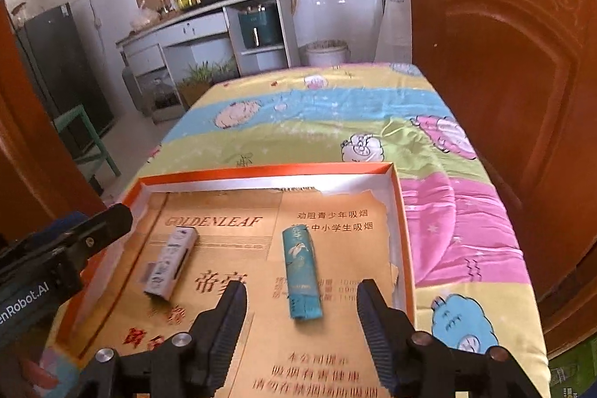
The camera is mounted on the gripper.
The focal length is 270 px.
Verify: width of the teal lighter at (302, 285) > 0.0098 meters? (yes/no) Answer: yes
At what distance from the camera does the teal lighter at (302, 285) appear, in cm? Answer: 19 centimeters
